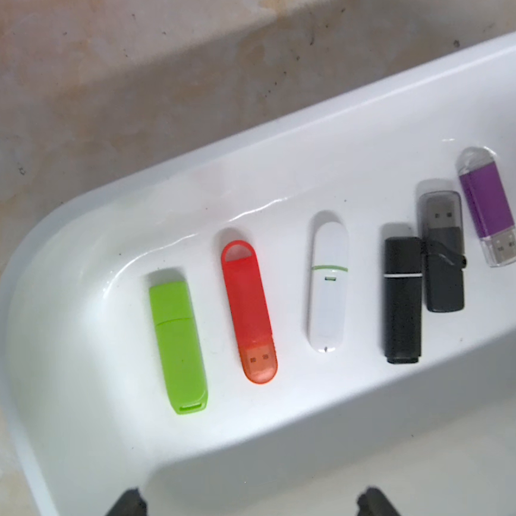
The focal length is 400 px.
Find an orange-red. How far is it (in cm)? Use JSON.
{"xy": [249, 310], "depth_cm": 18.7}
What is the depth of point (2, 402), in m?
0.130
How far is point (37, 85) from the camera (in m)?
0.188
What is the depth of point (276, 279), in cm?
19.4
